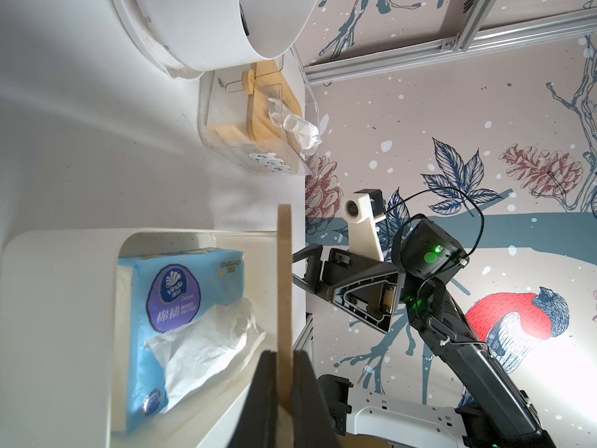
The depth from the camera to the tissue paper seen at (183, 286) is 18.3 centimetres.
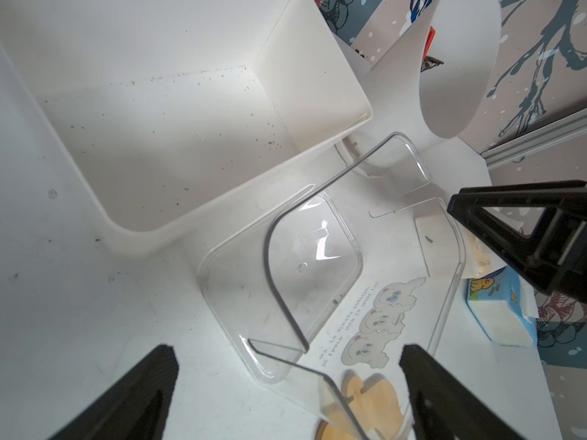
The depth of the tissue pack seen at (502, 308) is 38.5 centimetres.
